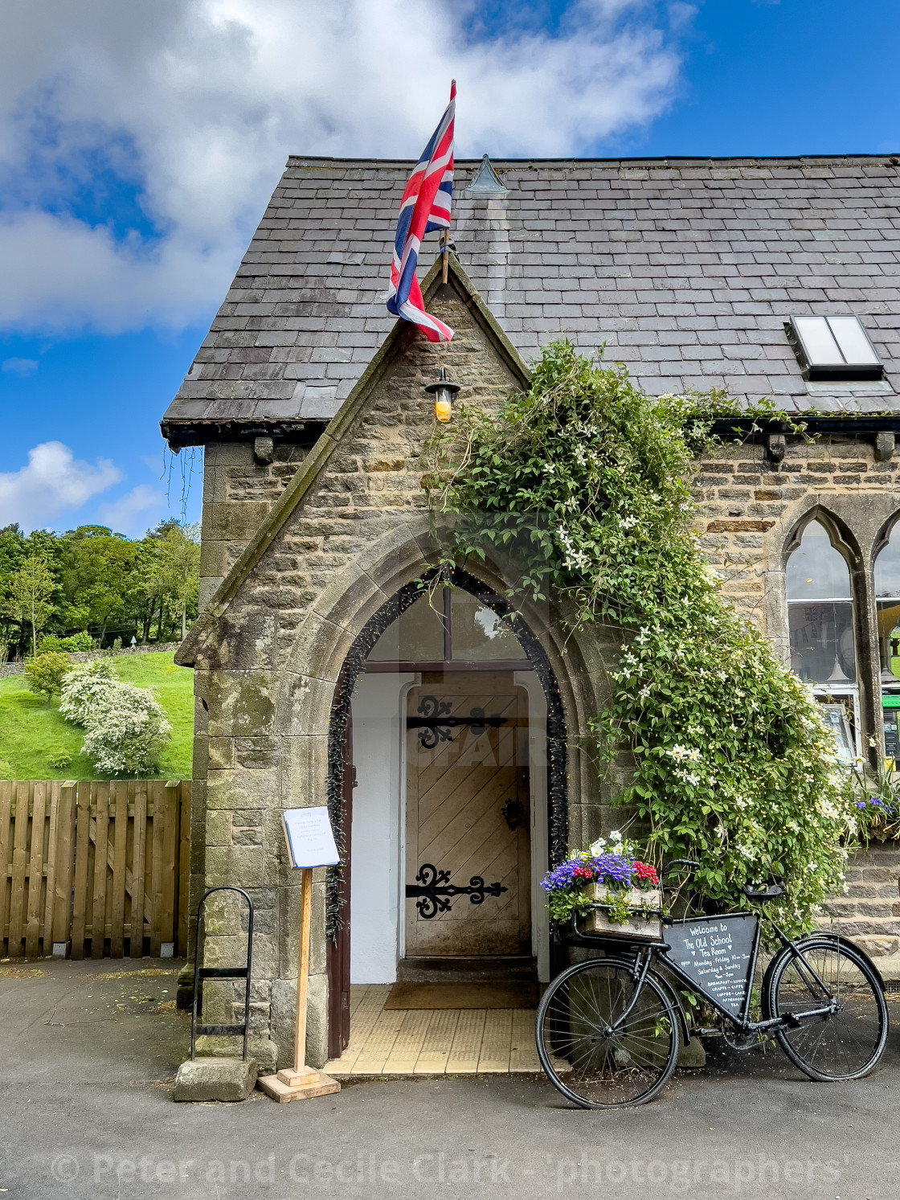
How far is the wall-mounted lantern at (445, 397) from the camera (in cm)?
568.0
